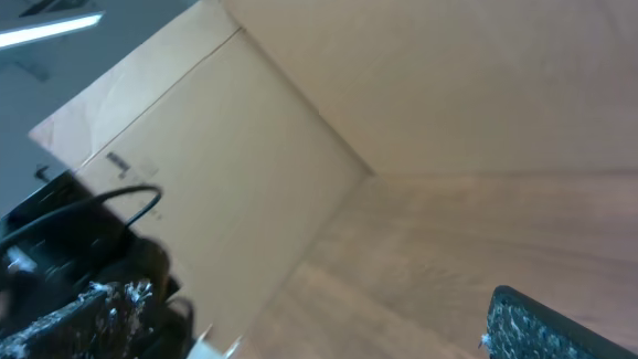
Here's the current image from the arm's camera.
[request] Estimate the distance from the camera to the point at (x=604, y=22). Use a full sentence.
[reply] The point at (x=604, y=22) sits 435 mm from the camera.
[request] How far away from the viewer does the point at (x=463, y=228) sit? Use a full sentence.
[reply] Looking through the camera, the point at (x=463, y=228) is about 757 mm away.
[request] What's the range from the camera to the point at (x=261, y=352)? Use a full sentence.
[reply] The picture puts the point at (x=261, y=352) at a depth of 988 mm.
